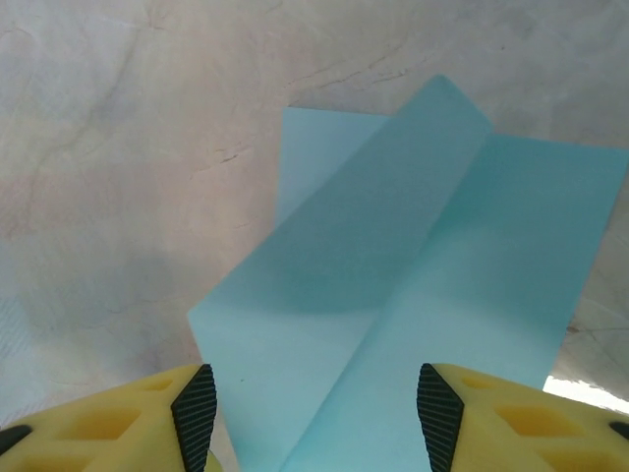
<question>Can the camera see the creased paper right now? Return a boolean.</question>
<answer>true</answer>
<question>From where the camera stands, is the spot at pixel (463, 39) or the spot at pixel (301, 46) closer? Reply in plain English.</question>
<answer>The nearer to the camera, of the spot at pixel (463, 39) and the spot at pixel (301, 46), is the spot at pixel (463, 39).</answer>
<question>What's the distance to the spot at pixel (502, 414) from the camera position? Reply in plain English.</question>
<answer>The camera sees the spot at pixel (502, 414) at a depth of 6.8 cm.</answer>
